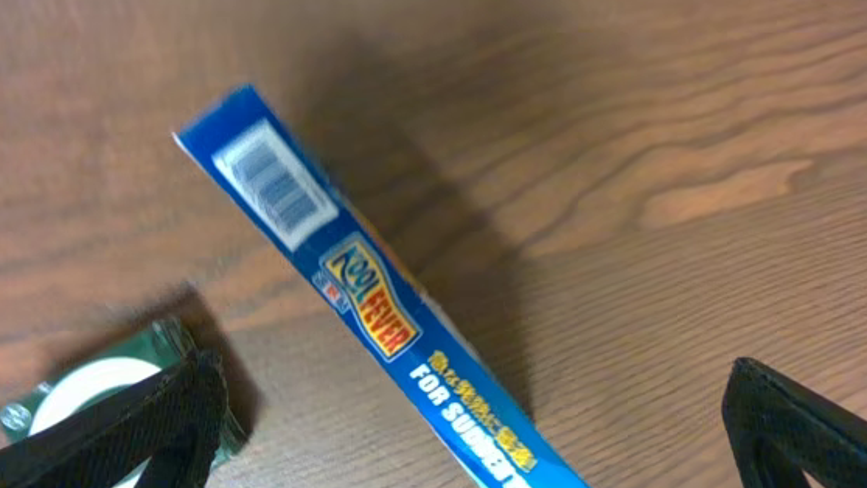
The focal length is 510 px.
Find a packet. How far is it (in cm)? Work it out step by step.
Location: (238, 143)
Opposite edges: (356, 335), (415, 285)
Span in the image = √((415 - 356)² + (335 - 285)²) = 77 px
Real span ≈ 2.3 cm
Distance = focal length × real span / span in the image = 510 × 2.3 / 77 = 15.2 cm
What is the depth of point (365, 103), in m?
0.25
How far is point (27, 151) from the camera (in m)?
0.22
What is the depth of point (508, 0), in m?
0.28
